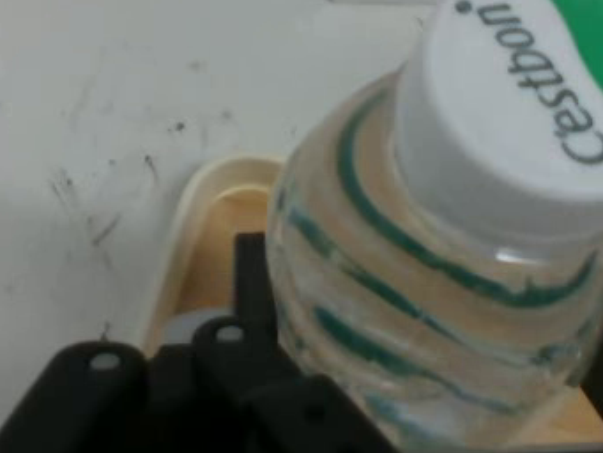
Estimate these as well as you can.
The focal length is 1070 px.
How far from the camera would you say the point at (x=511, y=53) is? Round it. Say it as you would aloud. Thirteen centimetres
Which sits closer to the camera, the point at (x=103, y=310) or the point at (x=349, y=434), in this frame? The point at (x=349, y=434)
Could you estimate how far the point at (x=207, y=85) is from the camera? Round it. Say it as you would aloud. Thirty-six centimetres
What depth would a depth sensor at the camera report for the point at (x=285, y=390)? Round it. Say it as you would aloud. Twelve centimetres
In this image, which is closer: the point at (x=568, y=291) or the point at (x=266, y=2)? The point at (x=568, y=291)
How much distance lies between the point at (x=568, y=291) and the point at (x=285, y=390), point to point? Round it. Say it as you would aloud. Five centimetres
